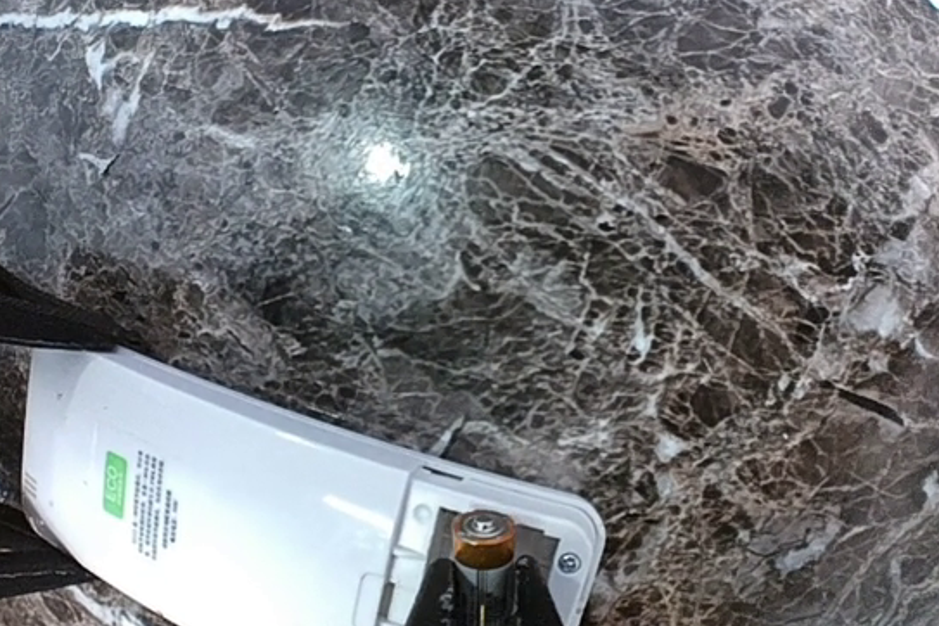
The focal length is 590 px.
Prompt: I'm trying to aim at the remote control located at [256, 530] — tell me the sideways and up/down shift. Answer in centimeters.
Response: Left: 4.3 cm and up: 0.1 cm

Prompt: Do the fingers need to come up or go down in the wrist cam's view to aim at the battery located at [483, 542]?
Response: Up

